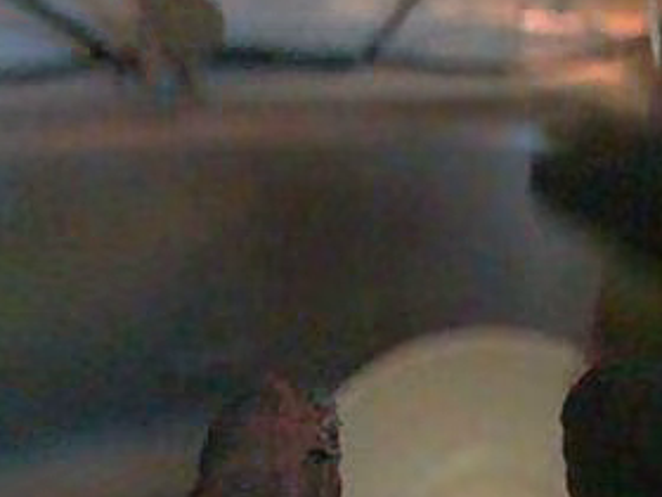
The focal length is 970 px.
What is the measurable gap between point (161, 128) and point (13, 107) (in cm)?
6.3

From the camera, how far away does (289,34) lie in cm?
56.3

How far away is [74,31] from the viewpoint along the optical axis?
0.478m

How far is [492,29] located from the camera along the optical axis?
64.5cm

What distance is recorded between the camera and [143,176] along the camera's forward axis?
0.434 m

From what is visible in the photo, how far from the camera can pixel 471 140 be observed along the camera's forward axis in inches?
20.55

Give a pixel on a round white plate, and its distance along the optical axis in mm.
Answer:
(481, 472), 440 mm

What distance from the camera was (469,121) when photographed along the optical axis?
52.4cm

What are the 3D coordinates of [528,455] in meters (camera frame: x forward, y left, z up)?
(0.439, -0.094, -0.098)

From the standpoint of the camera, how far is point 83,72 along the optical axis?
48.6 cm

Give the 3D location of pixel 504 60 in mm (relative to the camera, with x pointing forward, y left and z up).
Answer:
(654, -118, 124)

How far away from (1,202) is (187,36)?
0.113m

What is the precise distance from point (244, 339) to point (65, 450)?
0.107 meters

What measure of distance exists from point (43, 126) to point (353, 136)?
0.154m

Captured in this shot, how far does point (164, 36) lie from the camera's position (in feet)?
1.450
